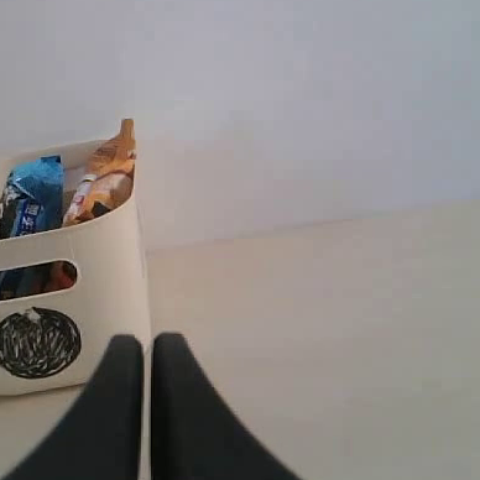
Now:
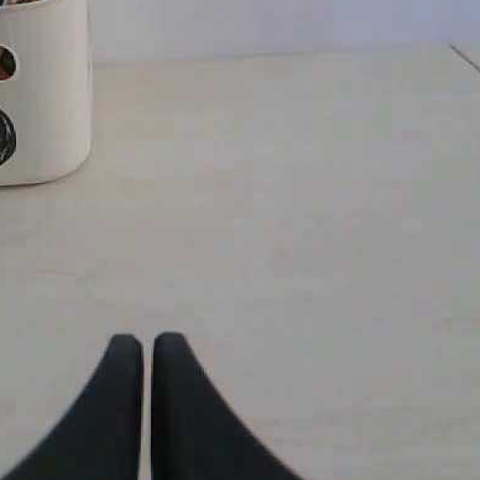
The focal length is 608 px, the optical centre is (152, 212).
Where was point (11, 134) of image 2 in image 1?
[76, 336]
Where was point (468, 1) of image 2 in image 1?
out of view
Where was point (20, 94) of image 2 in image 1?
[82, 299]
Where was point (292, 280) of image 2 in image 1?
[368, 466]
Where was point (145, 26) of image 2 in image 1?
[191, 214]
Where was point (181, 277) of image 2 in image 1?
hidden
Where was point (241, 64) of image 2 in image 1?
[286, 238]
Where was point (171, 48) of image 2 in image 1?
[217, 231]
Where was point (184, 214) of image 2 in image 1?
[249, 400]
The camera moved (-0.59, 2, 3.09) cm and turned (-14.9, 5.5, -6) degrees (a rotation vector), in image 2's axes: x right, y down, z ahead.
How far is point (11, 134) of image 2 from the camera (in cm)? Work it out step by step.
In image 1: (76, 336)
Lens distortion: small
Corrected for the turn = (76, 336) rotated by (14.9, -5.5, 6) degrees = (13, 165)
Shift in y = 165 - 134 = 31 px
Pixels from centre = 165 - 212 = -47 px
Depth = (focal length * move down - pixels from centre * move ahead) / shift = (608 * 2 - (-47) * 3.09) / 31 = (1216 - (-145.23)) / 31 = 1361.23 / 31 = 43.9 cm
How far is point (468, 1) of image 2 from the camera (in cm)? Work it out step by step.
In image 1: out of view, so can't triangulate
Estimated depth ≈ 64.0 cm
